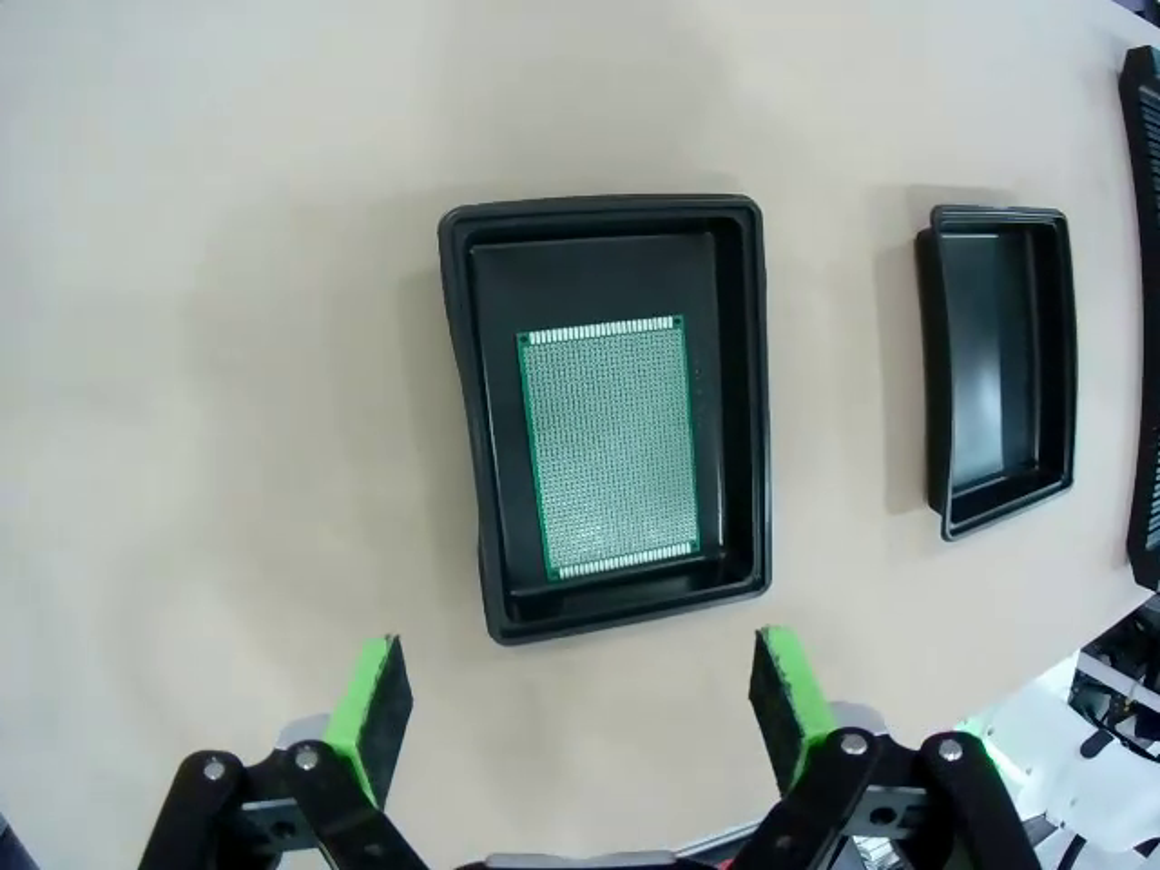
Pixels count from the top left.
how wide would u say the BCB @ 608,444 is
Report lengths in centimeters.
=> Just about 7.8 cm.
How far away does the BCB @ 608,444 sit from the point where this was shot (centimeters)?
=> The BCB @ 608,444 sits about 30.6 cm away.
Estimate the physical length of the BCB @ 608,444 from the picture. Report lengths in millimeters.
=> Looks like 120 mm.
